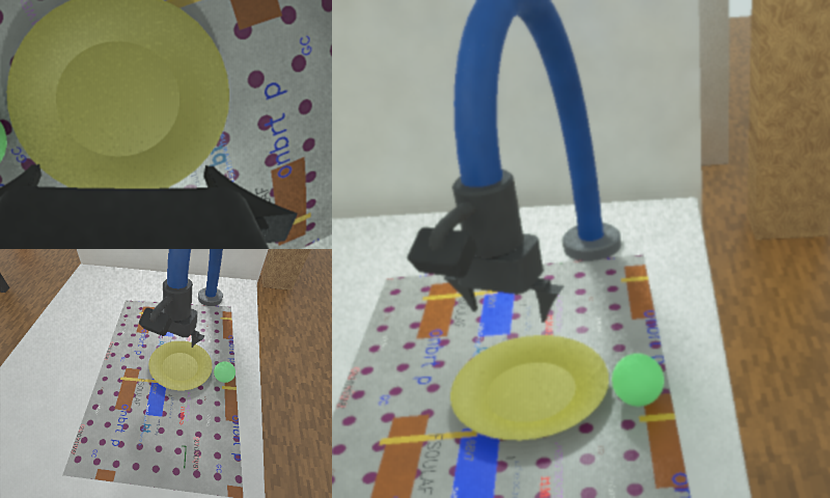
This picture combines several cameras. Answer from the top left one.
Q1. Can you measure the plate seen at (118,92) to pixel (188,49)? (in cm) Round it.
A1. 7

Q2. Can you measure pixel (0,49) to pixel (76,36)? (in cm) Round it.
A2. 7

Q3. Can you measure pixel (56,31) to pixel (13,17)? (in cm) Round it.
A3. 4

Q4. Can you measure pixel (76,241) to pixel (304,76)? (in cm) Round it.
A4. 25

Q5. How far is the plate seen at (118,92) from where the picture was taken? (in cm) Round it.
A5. 24

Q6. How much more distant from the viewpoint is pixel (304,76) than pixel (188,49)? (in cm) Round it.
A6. 3

